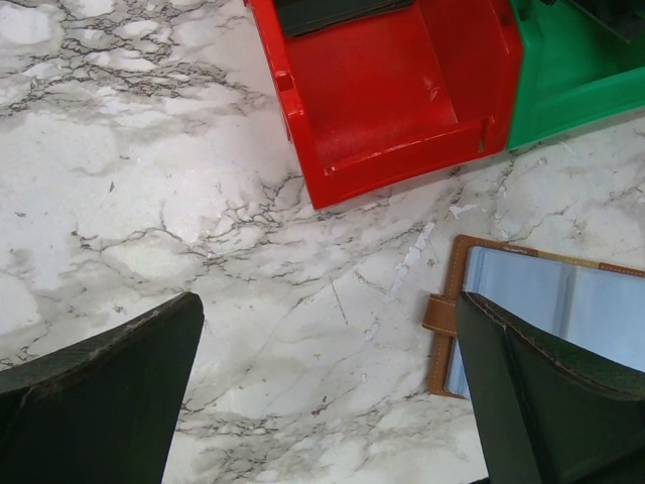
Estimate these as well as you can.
hey which is further back, the point at (521, 322) or the point at (372, 445)
Use a full sentence. Of the point at (521, 322) and the point at (372, 445), the more remote from the camera is the point at (372, 445).
Find the distance between the point at (70, 32) and the camera. Use a full sentence. Relative to the camera, the point at (70, 32) sits at a depth of 0.279 m.
Tell me the distance between the camera and the point at (414, 306). Use a full sentence. The image puts the point at (414, 306) at a depth of 0.278 m.
Range to the point at (340, 23)? Use a full sentence. The depth of the point at (340, 23) is 0.282 m.
Guess how far the point at (357, 83) is from the lens. Use a full sentence. The z-distance from the camera to the point at (357, 83) is 0.281 m.
Would you say the point at (374, 57) sits under 0.58 m away from the camera? Write 1 for yes and 0 for no. 1
